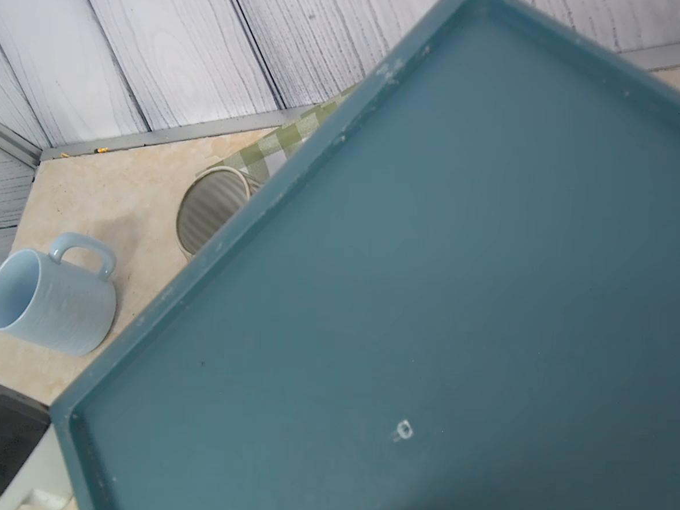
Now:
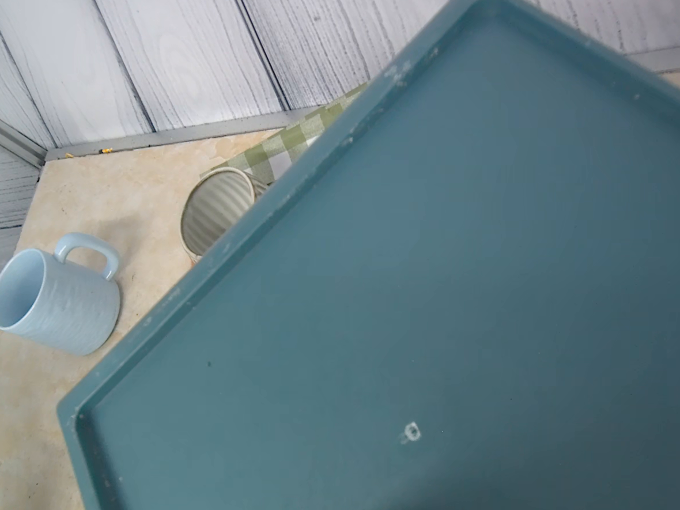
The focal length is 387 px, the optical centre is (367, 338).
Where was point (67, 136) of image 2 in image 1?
[62, 135]
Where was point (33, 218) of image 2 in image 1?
[28, 218]
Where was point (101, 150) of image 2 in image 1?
[96, 150]
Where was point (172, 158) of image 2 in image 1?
[168, 158]
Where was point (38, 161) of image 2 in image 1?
[33, 160]
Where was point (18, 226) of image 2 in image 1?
[13, 227]
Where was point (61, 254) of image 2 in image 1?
[56, 254]
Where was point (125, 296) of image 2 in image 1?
[122, 296]
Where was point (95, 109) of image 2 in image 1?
[90, 109]
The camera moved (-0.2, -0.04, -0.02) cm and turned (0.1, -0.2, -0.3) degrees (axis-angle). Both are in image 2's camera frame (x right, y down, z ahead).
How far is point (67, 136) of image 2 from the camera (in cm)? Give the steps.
Same point in image 1: (62, 135)
Lens distortion: small, but non-square pixels can throw off triangulation
Estimated depth ≈ 62.3 cm
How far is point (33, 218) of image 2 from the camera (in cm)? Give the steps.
Same point in image 1: (28, 218)
Lens distortion: small, but non-square pixels can throw off triangulation
Estimated depth ≈ 57.8 cm
